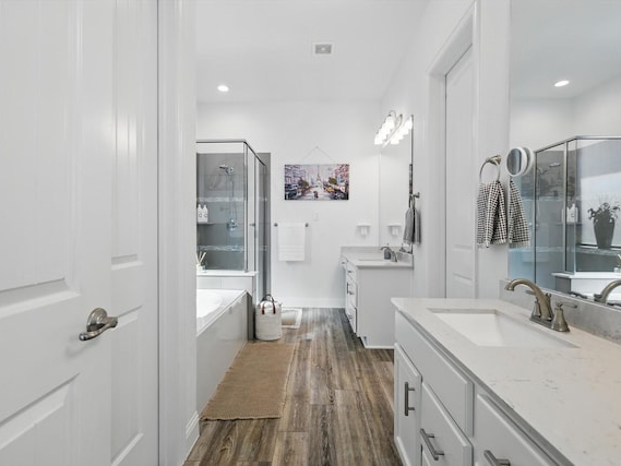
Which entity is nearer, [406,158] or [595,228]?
[595,228]

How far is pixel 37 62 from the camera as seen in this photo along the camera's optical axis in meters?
0.66

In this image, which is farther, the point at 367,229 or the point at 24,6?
the point at 367,229

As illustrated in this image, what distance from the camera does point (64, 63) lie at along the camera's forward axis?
73cm

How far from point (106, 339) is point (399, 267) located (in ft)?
8.19

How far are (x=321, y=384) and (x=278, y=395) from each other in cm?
34

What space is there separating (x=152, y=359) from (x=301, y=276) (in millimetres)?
3107

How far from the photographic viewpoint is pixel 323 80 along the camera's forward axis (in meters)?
3.78

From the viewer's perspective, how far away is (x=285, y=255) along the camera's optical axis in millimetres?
4298

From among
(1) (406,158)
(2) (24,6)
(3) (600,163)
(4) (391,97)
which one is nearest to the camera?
(2) (24,6)

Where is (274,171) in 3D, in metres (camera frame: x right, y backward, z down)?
(-0.48, -4.37, -0.82)

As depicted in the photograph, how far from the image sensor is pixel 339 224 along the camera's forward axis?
439 centimetres

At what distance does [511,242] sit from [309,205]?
3.07m

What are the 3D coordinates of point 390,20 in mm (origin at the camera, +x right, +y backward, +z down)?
(653, -2715, -1750)

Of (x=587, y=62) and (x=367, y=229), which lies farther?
(x=367, y=229)

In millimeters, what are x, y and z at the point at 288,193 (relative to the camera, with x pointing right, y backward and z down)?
(-294, -4377, -524)

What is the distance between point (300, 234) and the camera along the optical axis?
4.31 m

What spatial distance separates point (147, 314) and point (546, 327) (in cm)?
147

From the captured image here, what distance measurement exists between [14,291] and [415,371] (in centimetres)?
124

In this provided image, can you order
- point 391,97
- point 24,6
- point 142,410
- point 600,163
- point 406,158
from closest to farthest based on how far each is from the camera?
point 24,6, point 600,163, point 142,410, point 406,158, point 391,97

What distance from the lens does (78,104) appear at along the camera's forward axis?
0.77 metres

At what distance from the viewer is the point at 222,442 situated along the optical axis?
5.45 ft

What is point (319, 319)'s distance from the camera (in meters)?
3.90
